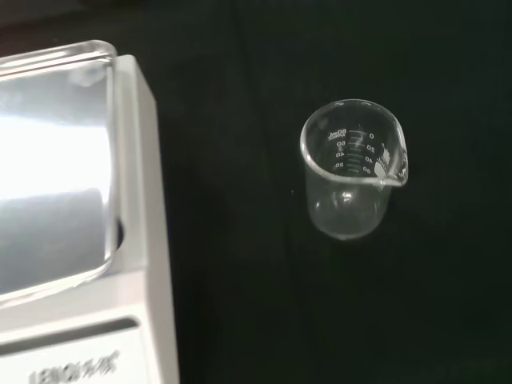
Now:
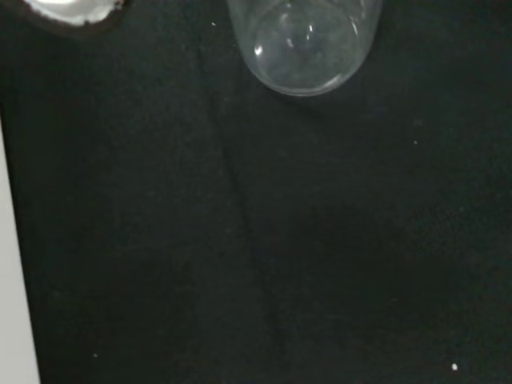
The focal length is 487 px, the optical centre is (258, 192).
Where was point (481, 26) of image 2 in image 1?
[450, 209]
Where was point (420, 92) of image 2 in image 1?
[412, 244]
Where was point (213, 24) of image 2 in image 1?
[292, 191]
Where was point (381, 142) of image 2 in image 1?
[387, 271]
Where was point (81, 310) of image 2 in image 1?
[204, 353]
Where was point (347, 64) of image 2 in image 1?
[369, 224]
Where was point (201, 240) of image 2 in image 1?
[277, 318]
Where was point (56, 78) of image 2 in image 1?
[198, 214]
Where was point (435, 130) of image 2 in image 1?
[420, 267]
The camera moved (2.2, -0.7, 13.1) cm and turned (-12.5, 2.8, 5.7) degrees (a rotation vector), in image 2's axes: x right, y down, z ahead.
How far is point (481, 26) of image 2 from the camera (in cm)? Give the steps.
Match in image 1: (450, 209)
Lens distortion: small
With the camera's turn undone = (450, 209) rotated by (12.5, -2.8, -5.7) degrees = (422, 84)
Shift in x = 422 - 481 = -59 px
Pixels from centre = 422 - 258 = 164 px
Depth = (focal length × move right - pixels from centre × move ahead) / shift = (487 × 2.2 - 164 × 13.1) / (-59) = (1071.4 - 2148.4) / (-59) = -1077 / (-59) = 18.3 cm
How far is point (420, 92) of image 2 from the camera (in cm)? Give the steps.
Match in image 1: (412, 244)
Lens distortion: small
With the camera's turn undone = (412, 244) rotated by (12.5, -2.8, -5.7) degrees = (386, 123)
Shift in x = 386 - 420 = -34 px
Pixels from centre = 386 - 258 = 128 px
Depth = (focal length × move right - pixels from centre × move ahead) / shift = (487 × 2.2 - 128 × 13.1) / (-34) = (1071.4 - 1676.8) / (-34) = -605.4 / (-34) = 17.8 cm
